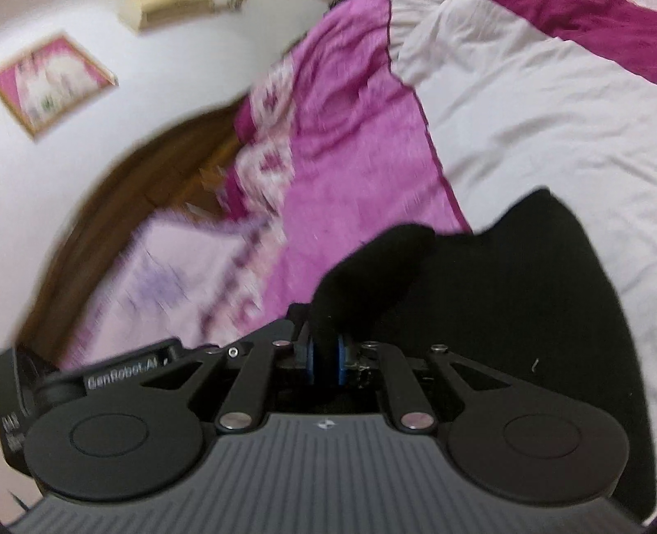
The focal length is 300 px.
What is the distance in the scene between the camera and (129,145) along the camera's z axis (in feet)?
3.631

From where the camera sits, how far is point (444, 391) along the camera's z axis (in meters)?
0.070

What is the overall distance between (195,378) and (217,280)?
0.804 m

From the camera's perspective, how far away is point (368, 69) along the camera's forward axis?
73.5 centimetres

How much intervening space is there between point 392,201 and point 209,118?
4.577ft

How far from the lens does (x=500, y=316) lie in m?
0.183

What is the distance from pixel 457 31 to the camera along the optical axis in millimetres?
440

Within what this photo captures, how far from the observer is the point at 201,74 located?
155.3cm

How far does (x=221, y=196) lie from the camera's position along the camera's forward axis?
3.749 ft

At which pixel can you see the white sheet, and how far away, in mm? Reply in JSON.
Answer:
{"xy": [534, 123], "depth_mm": 264}

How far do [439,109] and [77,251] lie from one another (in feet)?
3.800

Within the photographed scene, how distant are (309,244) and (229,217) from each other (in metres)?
0.691

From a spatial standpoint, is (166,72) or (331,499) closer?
(331,499)

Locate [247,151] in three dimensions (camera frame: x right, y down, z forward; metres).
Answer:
(-0.297, -0.392, 1.068)

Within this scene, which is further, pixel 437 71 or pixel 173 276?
pixel 173 276

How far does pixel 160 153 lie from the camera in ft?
3.851

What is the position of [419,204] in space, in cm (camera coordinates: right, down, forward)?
(11.2, -6.4, 35.9)

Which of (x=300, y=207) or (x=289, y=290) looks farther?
(x=300, y=207)
